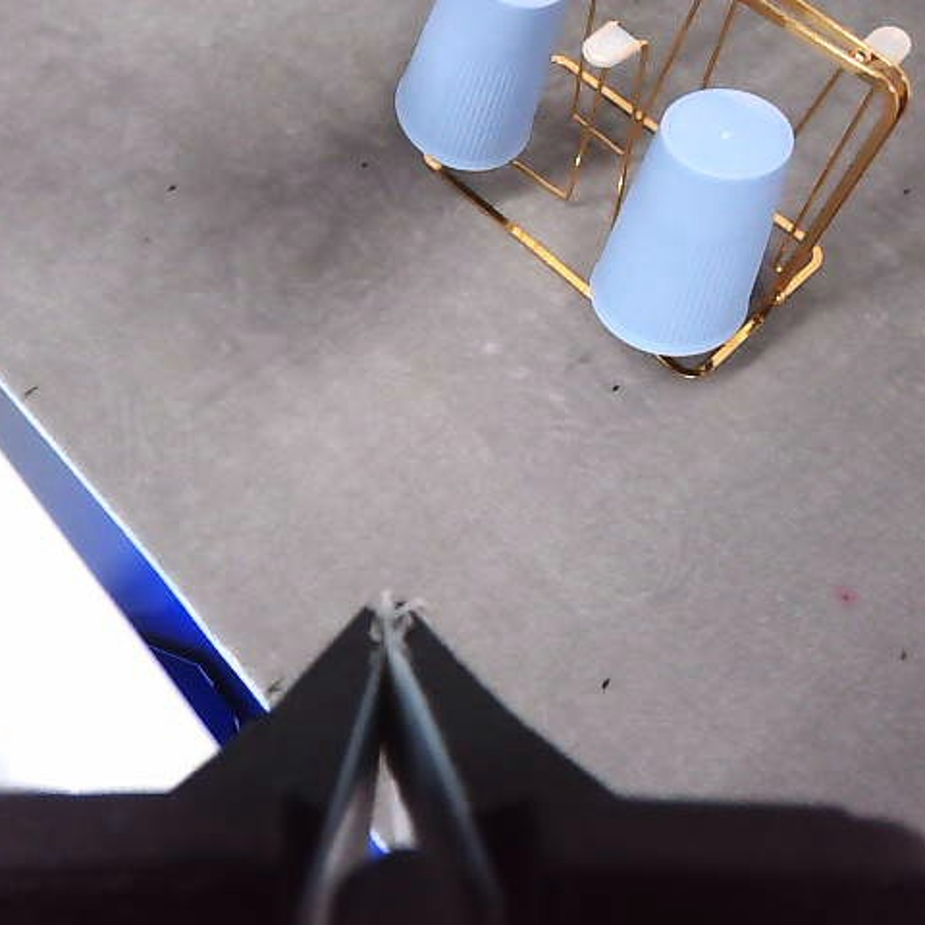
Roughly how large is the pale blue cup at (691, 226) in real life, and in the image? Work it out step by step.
True size ≈ 12.2 cm
Opposite edges: (650, 351), (737, 91)
Size in pixels = √((737 − 650)² + (351 − 91)²) = 274 px
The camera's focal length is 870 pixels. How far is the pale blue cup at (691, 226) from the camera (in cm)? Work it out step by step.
Distance from the camera = focal length × true size ÷ size in pixels = 870 × 12.2 ÷ 274 = 38.7 cm
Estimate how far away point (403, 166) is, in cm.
54.9
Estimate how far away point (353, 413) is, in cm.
48.2
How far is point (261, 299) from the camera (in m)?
0.511
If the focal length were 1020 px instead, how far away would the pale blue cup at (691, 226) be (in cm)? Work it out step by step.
Distance from the camera = focal length × true size ÷ size in pixels = 1020 × 12.2 ÷ 274 = 45.4 cm
